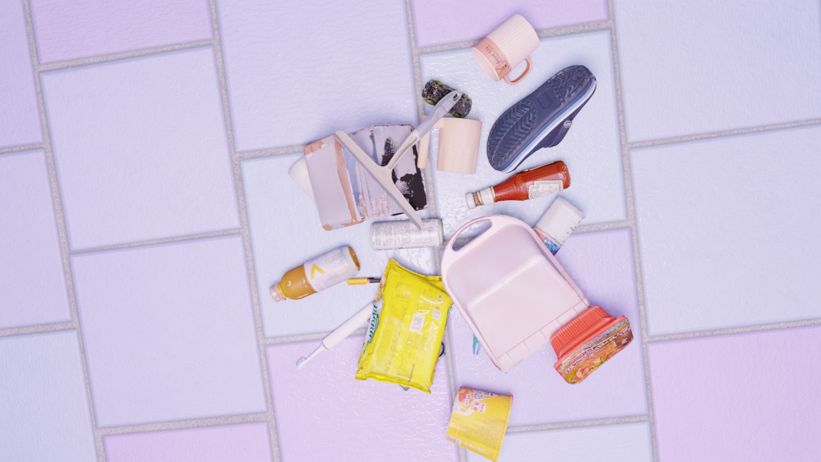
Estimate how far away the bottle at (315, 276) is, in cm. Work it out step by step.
Endpoints: (272, 295), (357, 257)
Real span ≈ 19.3 cm
Span in pixels = √((357 - 272)² + (295 - 257)²) = 93 px
Focal length ≈ 590 px
Depth = focal length · real span / span in pixels = 590 · 19.3 / 93 = 122.4 cm
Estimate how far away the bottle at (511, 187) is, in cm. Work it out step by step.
Endpoints: (466, 203), (568, 172)
Real span ≈ 21.4 cm
Span in pixels = √((568 - 466)² + (203 - 172)²) = 107 px
Depth = focal length · real span / span in pixels = 590 · 21.4 / 107 = 118.0 cm
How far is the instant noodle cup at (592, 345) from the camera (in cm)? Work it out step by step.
Endpoints: (555, 369), (624, 315)
Real span ≈ 17.0 cm
Span in pixels = √((624 - 555)² + (369 - 315)²) = 88 px
Depth = focal length · real span / span in pixels = 590 · 17.0 / 88 = 114.0 cm
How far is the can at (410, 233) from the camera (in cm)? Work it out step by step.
Endpoints: (370, 236), (443, 232)
Real span ≈ 14.8 cm
Span in pixels = √((443 - 370)² + (236 - 232)²) = 73 px
Depth = focal length · real span / span in pixels = 590 · 14.8 / 73 = 119.6 cm
